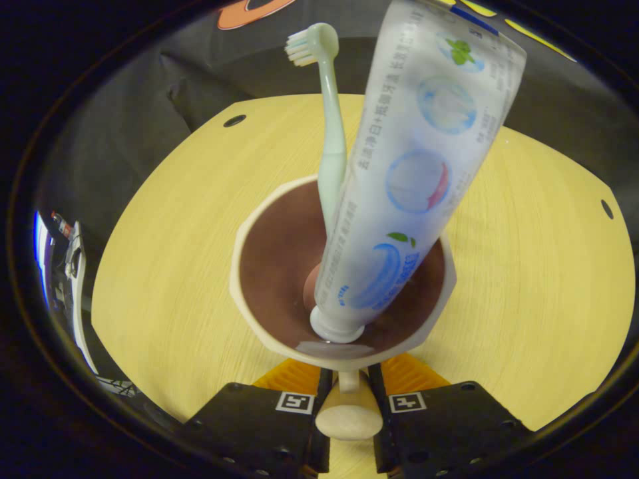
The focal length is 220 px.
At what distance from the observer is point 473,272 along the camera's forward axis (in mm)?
151

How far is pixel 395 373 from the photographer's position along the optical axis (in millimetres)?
78

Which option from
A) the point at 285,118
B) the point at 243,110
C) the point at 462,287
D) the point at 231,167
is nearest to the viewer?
the point at 462,287

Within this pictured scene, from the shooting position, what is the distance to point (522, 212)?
163 millimetres

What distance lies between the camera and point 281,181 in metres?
0.237

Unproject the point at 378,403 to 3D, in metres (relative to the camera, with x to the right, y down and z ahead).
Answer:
(0.021, 0.078, 0.061)

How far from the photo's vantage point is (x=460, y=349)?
0.124 metres

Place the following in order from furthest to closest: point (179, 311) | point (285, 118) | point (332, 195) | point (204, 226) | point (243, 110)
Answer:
1. point (243, 110)
2. point (285, 118)
3. point (204, 226)
4. point (179, 311)
5. point (332, 195)

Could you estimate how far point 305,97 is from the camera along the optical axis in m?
0.360

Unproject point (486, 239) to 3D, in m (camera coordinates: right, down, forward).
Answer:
(0.162, -0.002, 0.162)

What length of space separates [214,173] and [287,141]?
0.395ft

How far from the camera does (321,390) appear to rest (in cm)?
7.3

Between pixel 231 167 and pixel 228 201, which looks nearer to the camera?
pixel 228 201

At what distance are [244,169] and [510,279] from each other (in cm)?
34.4

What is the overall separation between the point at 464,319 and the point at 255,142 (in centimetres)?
37.3

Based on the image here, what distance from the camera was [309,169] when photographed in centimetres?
23.9

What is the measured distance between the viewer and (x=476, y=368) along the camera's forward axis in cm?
11.0

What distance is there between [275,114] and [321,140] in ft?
0.533

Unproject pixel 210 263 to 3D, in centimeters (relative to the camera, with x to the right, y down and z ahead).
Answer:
(-11.8, 2.7, 20.5)

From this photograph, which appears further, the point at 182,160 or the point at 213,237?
the point at 182,160

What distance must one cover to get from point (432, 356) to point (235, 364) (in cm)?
17.4

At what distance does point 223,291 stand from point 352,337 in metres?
0.144

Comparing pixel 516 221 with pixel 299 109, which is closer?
pixel 516 221
